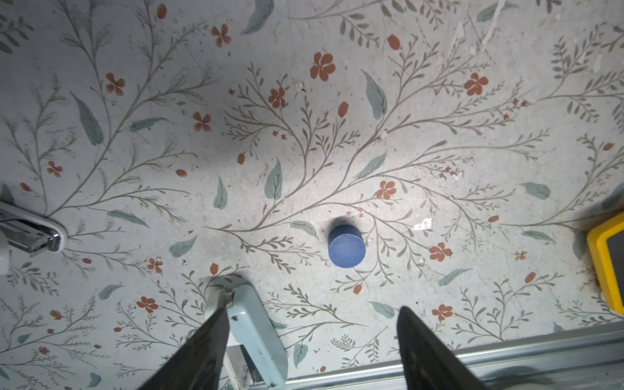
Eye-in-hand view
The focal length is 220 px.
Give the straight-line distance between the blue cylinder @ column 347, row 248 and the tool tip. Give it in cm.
8.6
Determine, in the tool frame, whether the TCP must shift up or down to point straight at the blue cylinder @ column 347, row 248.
down
